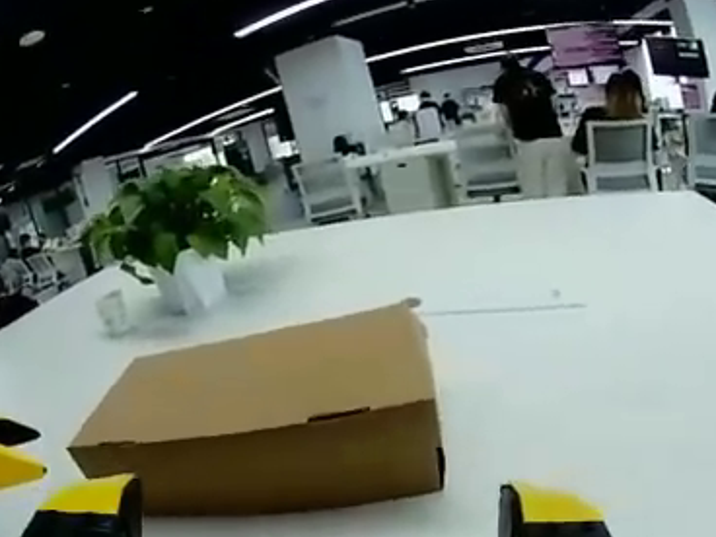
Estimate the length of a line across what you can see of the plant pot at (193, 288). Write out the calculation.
Physical span ≈ 14.0 cm
Opposite edges: (161, 292), (223, 270)
Apparent span = √((223 - 161)² + (292 - 270)²) = 66 px
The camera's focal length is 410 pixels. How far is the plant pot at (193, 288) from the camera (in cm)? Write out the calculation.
Distance from the camera = focal length · physical span / apparent span = 410 · 14.0 / 66 = 87.0 cm
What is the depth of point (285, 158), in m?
5.607
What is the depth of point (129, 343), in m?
0.739
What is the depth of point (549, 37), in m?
2.364
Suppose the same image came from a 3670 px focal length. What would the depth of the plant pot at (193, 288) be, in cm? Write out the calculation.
Distance from the camera = focal length · physical span / apparent span = 3670 · 14.0 / 66 = 778.5 cm
